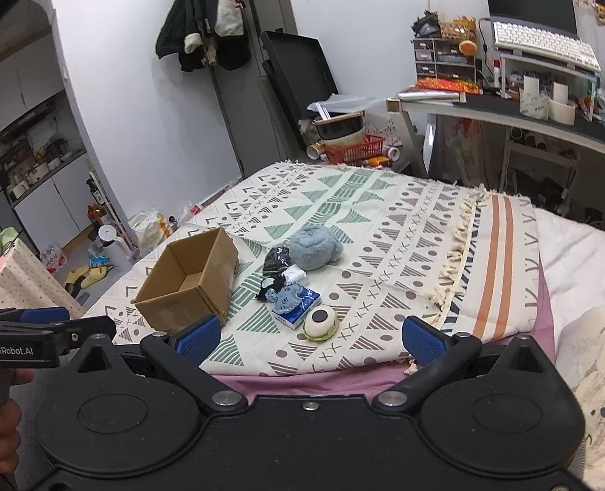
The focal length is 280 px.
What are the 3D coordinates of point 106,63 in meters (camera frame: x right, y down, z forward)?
(-1.127, -1.028, 0.990)

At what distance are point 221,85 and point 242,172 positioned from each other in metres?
0.694

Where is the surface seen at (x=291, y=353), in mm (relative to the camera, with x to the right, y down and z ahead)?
(-28, 154, 396)

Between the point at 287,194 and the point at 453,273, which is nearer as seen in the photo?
the point at 453,273

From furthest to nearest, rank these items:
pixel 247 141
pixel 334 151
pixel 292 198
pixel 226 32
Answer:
pixel 247 141
pixel 226 32
pixel 334 151
pixel 292 198

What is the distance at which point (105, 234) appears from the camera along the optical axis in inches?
54.60

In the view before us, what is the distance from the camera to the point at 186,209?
1.654 meters

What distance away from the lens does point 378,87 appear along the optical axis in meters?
1.066

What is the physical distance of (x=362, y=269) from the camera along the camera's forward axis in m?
0.512

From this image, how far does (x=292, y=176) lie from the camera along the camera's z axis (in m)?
0.900

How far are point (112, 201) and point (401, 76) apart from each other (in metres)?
1.735

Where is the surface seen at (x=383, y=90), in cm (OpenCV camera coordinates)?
(32.0, -69.2, 105.9)

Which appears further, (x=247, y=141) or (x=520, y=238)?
(x=247, y=141)

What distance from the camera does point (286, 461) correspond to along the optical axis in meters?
0.039

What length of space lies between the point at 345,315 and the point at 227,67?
1575 millimetres

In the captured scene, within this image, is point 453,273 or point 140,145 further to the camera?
point 140,145

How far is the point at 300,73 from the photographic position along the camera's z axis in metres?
0.986

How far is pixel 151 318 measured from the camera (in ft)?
1.462

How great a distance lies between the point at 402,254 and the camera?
52.8 centimetres

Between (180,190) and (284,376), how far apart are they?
5.337 feet

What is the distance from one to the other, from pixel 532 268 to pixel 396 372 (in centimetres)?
31.0

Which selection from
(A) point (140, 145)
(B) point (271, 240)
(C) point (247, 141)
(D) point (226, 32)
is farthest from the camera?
(C) point (247, 141)

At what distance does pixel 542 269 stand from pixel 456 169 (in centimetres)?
68.1
